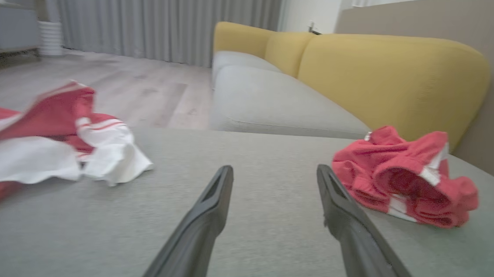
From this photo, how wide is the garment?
9.9 centimetres
